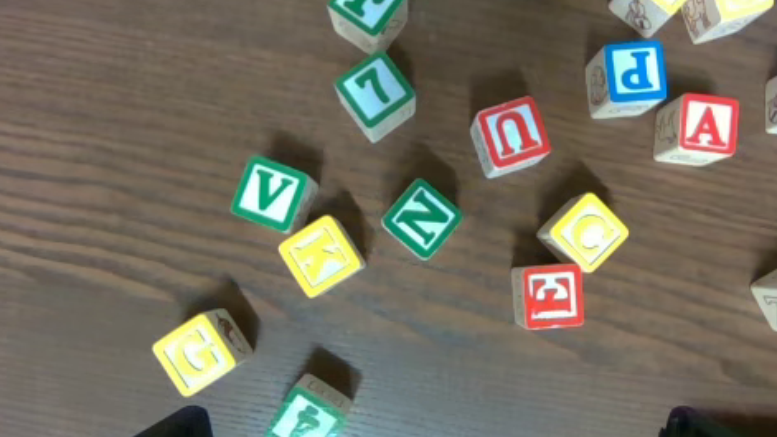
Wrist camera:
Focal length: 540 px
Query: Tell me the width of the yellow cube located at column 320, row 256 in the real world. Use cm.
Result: The yellow cube located at column 320, row 256: about 3.2 cm.
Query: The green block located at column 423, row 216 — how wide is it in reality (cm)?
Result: About 3.0 cm.
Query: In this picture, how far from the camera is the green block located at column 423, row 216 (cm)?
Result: The depth is 26.0 cm.
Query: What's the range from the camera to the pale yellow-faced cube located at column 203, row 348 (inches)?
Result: I'd estimate 10.0 in.
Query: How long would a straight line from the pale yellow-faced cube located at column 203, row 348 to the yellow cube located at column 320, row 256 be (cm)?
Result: 7.0 cm or so.
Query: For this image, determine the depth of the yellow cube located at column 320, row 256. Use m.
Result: That's 0.258 m.
